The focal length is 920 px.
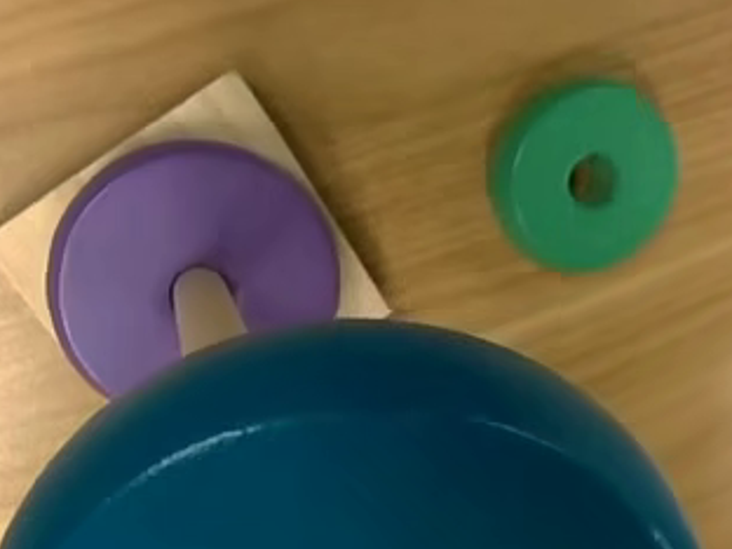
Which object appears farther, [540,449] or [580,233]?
[580,233]

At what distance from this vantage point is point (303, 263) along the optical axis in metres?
0.246

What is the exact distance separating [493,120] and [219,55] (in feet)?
0.282

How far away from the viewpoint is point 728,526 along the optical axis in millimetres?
345

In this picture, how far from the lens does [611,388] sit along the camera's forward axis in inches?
12.62

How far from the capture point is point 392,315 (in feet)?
0.974

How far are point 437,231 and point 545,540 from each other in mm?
227

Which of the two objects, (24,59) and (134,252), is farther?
(24,59)

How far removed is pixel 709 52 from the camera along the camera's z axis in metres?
0.306

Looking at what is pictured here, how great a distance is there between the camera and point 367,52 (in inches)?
10.99

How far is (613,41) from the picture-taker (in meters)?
0.297

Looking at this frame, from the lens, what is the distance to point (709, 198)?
0.316m

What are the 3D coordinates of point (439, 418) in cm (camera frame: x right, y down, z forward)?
(0.6, 1.1, 6.9)

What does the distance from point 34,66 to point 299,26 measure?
0.075 meters

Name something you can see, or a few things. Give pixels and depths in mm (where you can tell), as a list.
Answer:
- peg (207,310): 211 mm
- dark blue ring (350,409)

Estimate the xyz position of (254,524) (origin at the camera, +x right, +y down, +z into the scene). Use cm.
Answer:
(-0.9, 1.9, 6.9)

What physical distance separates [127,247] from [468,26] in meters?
0.124

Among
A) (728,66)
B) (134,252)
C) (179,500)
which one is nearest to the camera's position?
(179,500)
